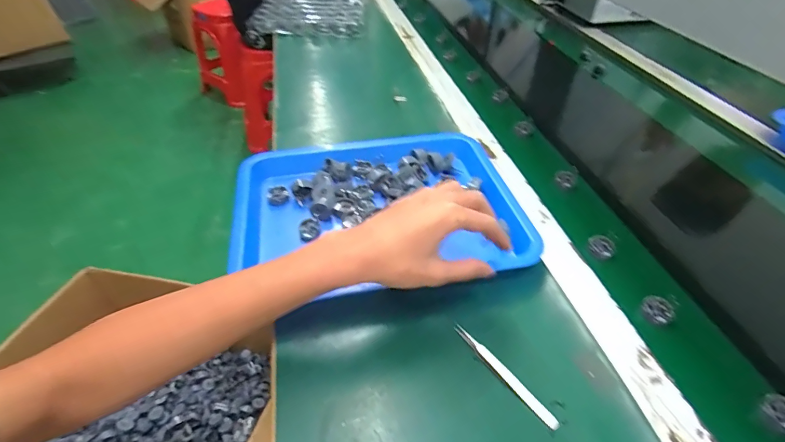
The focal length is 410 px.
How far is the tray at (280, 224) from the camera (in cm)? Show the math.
Edges: (230, 232), (537, 230)
Real size parallel to the image plane ~ 38.1 cm
Size in pixels = sqrt((537 - 230)**2 + (232 - 230)**2) = 307 px
Depth = focal length * real size / size in pixels = 410 * 38.1 / 307 = 50.9 cm
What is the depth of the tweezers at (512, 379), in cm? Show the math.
Edges: (455, 324), (557, 428)
Real size parallel to the image plane ~ 13.0 cm
Size in pixels = sqrt((557 - 455)**2 + (428 - 324)**2) = 146 px
Depth = focal length * real size / size in pixels = 410 * 13.0 / 146 = 36.5 cm
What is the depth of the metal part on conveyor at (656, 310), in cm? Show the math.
Edges: (641, 310), (674, 310)
Real size parallel to the image plane ~ 3.4 cm
Size in pixels = 674 - 641 = 33 px
Depth = focal length * real size / size in pixels = 410 * 3.4 / 33 = 42.2 cm
